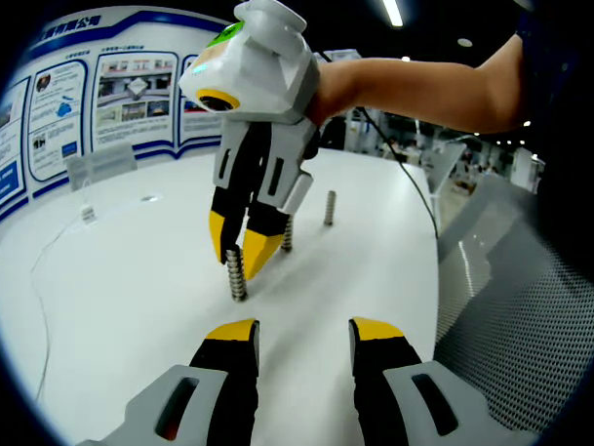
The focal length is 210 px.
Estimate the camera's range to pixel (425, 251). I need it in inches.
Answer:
Estimated at 11.3 inches.
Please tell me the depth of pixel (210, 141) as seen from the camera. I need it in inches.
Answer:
Close to 86.5 inches.
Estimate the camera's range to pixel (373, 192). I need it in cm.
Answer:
It's about 56.3 centimetres away.
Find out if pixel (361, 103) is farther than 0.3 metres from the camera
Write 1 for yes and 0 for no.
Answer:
0
